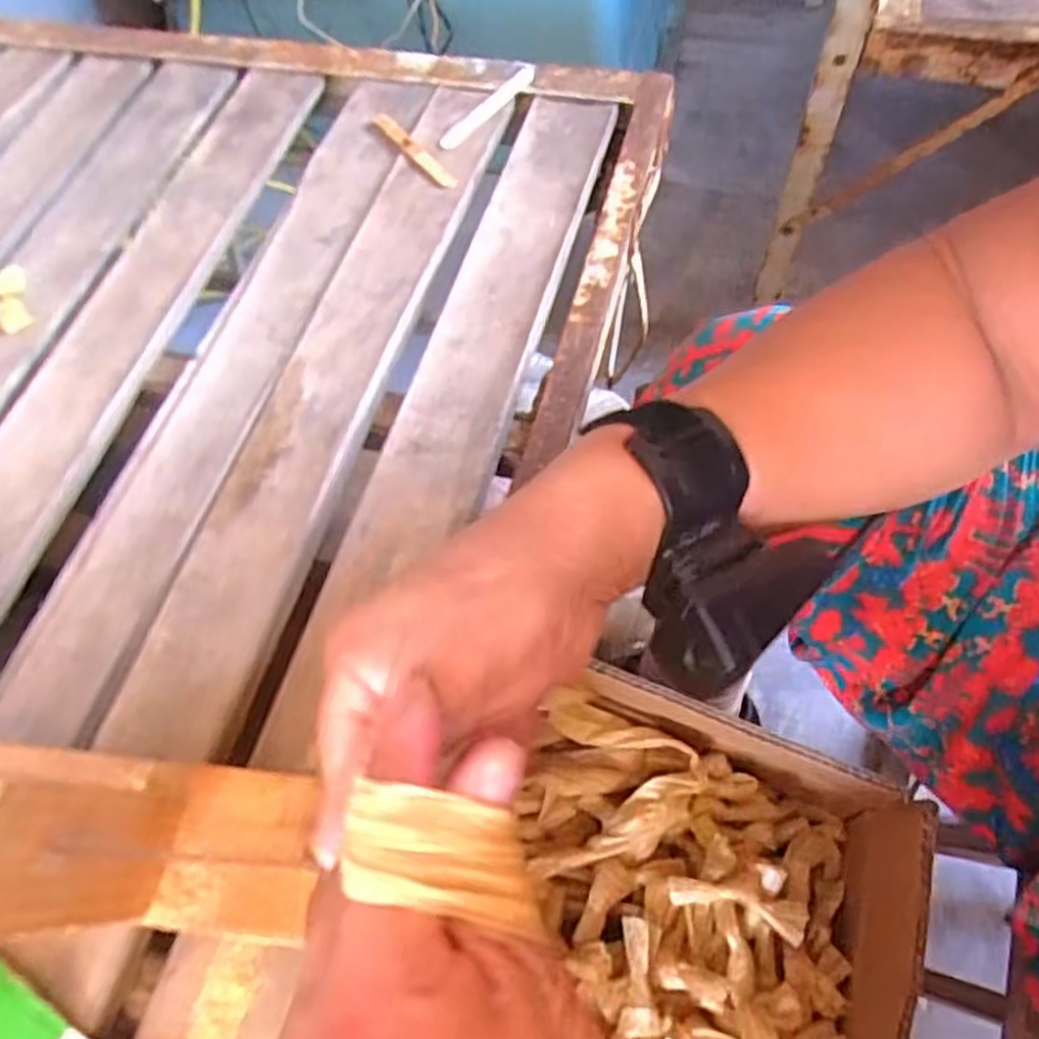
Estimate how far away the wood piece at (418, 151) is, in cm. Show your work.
Edges: (375, 114), (453, 188)
True span ~ 7.5 cm
Span in pixels = sqrt((453 - 375)**2 + (188 - 114)**2) = 108 px
Focal length ~ 770 px
Depth = focal length * true span / span in pixels = 770 * 7.5 / 108 = 53.5 cm
